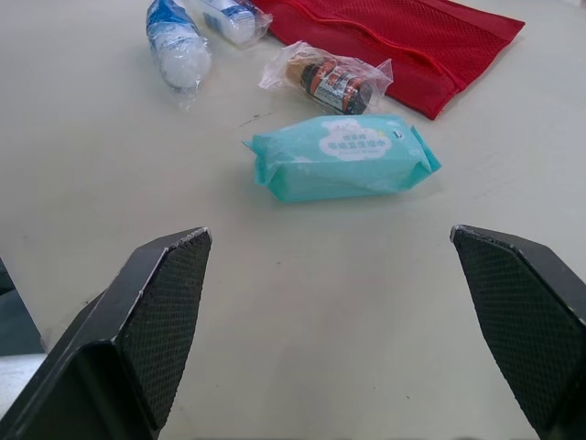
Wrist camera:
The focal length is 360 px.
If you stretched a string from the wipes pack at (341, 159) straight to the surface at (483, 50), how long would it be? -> 23.1 cm
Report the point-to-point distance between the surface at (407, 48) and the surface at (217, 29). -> 16.4 cm
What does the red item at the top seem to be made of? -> Mesh fabric
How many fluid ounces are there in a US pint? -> There are 16 US fluid ounces in a US pint.
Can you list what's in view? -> Teal packet, red mesh pouch, batteries in clear plastic, two blue-and-white plastic-wrapped items, pale tabletop, black gripper jaws
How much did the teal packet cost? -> The photo can't tell me that.
